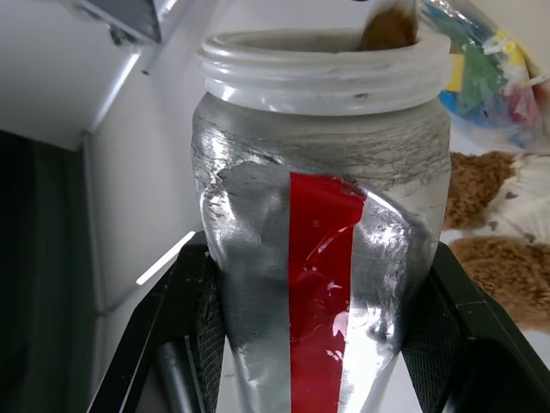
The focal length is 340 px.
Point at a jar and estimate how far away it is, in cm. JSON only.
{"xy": [321, 167], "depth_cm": 5.6}
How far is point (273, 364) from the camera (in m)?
0.077
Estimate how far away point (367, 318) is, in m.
0.067
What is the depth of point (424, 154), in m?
0.059
